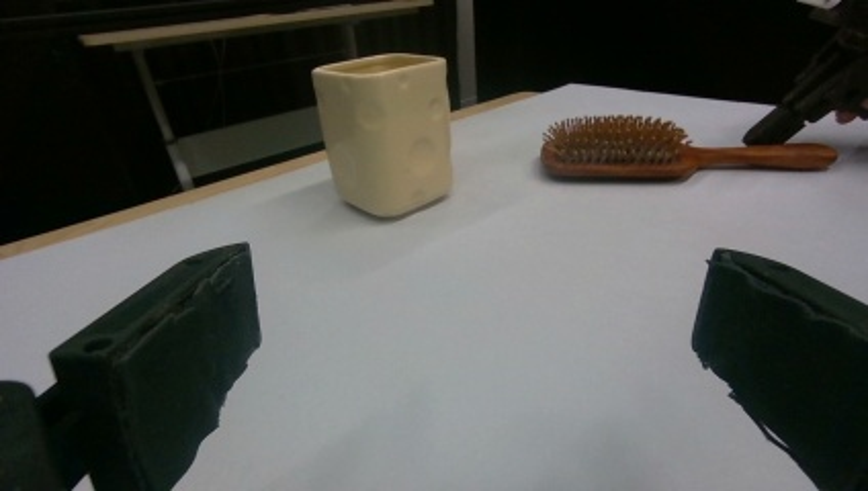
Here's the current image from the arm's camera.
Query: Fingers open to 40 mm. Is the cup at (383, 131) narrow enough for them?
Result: no
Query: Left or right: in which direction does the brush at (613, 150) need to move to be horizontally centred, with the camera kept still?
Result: left
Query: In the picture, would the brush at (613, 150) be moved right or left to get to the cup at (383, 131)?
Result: left
